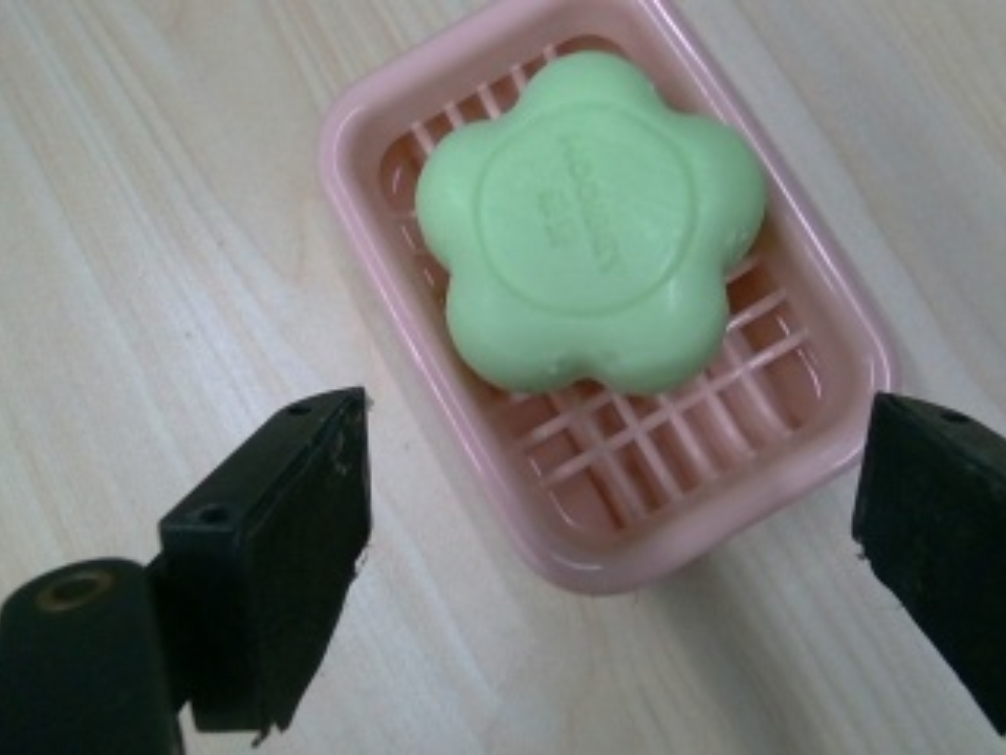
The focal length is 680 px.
Does the width of the soap fall short of 90 mm? (yes/no)
Yes
The soap: which way does the dish at (x=350, y=143) have to move to get there, right or left?
right
